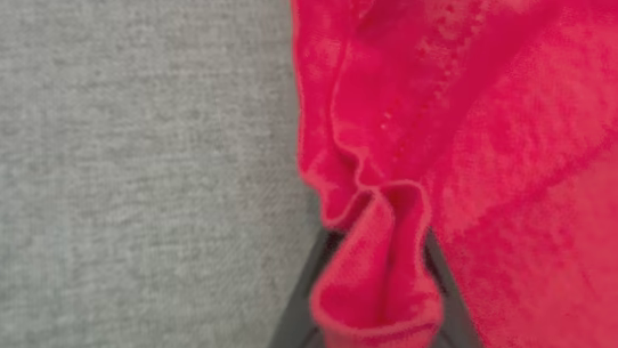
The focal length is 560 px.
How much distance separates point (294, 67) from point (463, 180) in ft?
0.12

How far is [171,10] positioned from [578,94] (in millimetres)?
83

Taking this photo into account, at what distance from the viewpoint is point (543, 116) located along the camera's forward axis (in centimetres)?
10.4

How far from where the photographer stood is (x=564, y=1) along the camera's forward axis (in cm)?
11.4

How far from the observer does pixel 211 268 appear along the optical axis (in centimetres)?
9.2

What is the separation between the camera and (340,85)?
9.9cm

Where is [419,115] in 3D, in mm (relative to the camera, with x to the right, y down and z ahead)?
(20, -10, 98)

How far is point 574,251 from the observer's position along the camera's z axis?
94mm

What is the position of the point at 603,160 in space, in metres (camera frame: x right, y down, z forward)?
(0.057, -0.003, 0.102)

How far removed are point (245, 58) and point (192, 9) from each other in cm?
1.6

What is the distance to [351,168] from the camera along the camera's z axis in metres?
0.09

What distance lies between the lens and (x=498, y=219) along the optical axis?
0.10 m

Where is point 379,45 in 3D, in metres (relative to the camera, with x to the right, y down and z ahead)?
(0.013, -0.023, 0.100)

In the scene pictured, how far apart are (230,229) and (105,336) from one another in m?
0.03

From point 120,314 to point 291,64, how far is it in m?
0.05

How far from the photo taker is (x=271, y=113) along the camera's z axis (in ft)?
0.34

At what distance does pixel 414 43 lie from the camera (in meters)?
0.10

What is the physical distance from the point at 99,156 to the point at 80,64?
0.066 ft
